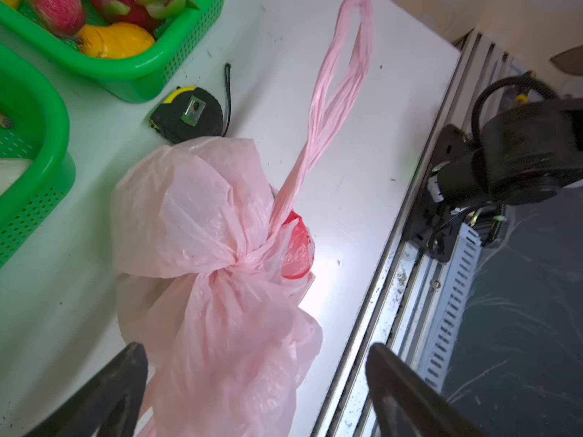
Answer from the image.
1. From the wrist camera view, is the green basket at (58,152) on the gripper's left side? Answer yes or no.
yes
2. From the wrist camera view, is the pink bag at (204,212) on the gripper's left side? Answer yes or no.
yes
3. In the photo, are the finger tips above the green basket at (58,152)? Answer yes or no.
no
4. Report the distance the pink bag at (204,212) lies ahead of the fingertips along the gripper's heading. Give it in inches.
approx. 2.8in
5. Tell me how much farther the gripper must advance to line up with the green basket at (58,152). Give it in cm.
approx. 13.0cm
